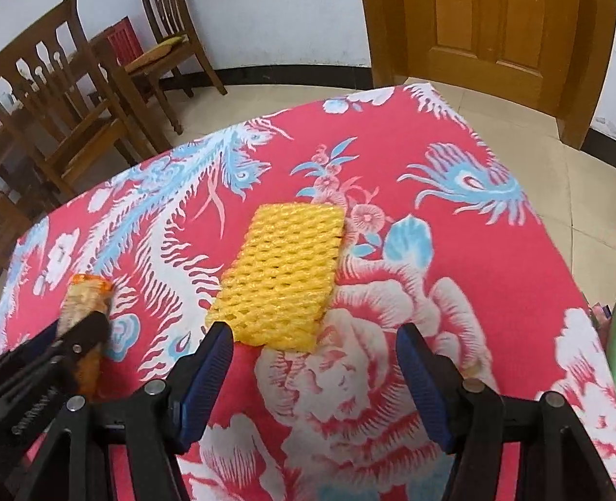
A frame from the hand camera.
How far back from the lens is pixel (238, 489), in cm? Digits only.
10.4
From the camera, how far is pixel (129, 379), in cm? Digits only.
14.7
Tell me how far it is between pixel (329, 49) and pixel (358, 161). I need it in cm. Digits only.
129.9
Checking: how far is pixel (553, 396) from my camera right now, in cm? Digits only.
5.9
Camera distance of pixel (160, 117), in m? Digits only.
1.533
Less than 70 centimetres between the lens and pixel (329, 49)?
No.
